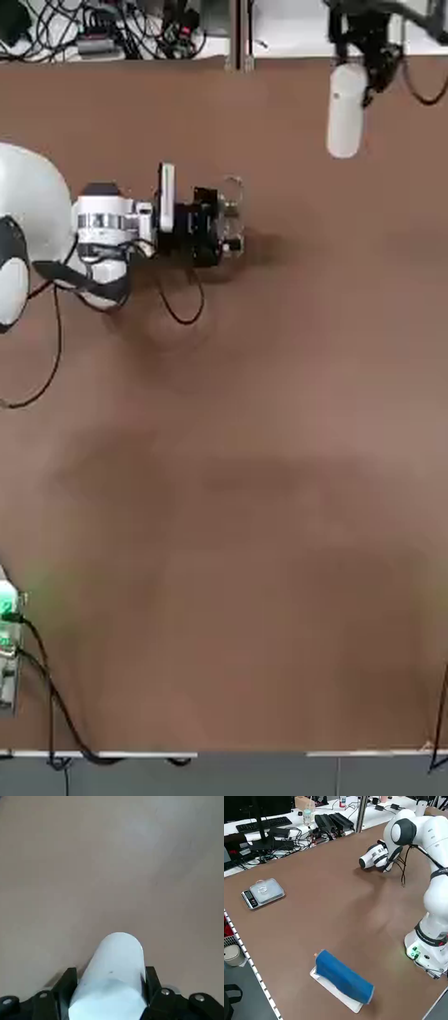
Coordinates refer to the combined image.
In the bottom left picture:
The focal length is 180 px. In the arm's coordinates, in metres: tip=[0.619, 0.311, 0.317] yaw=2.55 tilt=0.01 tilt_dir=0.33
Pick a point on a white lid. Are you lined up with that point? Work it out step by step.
White lid: pixel (114, 973)
Going straight down, the gripper lands at: (112, 972)
Offset right in the picture: about 0.005 m
Offset up in the picture: about 0.016 m
Picture right, in the arm's axes = (cos(yaw), sin(yaw)) = (cos(2.55), sin(2.55)) = (-0.830, 0.558)
Picture up, in the arm's axes = (-sin(yaw), cos(yaw)) = (-0.558, -0.830)
Move = offset right * picture right + offset up * picture up = 0.005 * (-0.830, 0.558) + 0.016 * (-0.558, -0.830) = (-0.013, -0.010) m
New position = tip + move = (0.619, 0.311) + (-0.013, -0.010) = (0.606, 0.301) m
Length of the move = sqrt((-0.013)^2 + (-0.010)^2) = 0.016 m
Lined up (within 0.02 m)? 0.016 < 0.02, so yes
